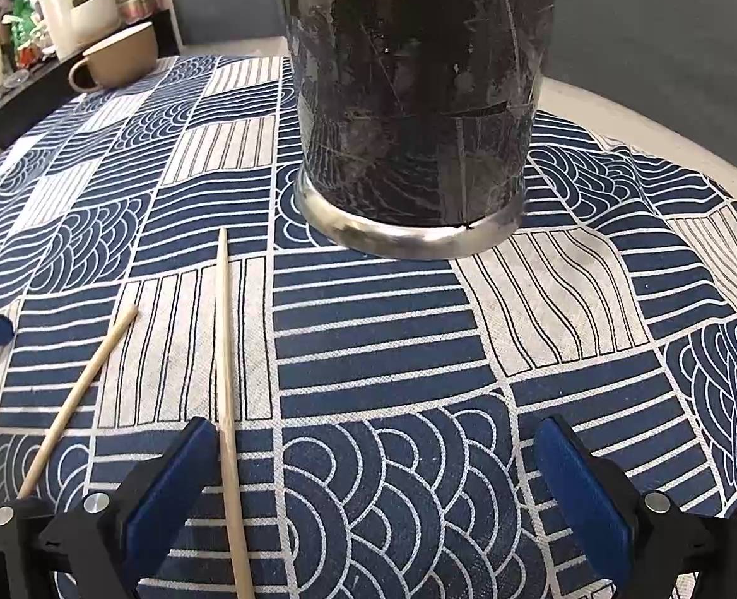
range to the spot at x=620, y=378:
12.1cm
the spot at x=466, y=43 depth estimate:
9.8cm
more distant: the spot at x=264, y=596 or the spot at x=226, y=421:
The spot at x=226, y=421
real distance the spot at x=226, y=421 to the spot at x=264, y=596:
5.9cm
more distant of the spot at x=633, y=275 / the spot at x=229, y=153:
The spot at x=229, y=153
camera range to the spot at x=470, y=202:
14.9cm
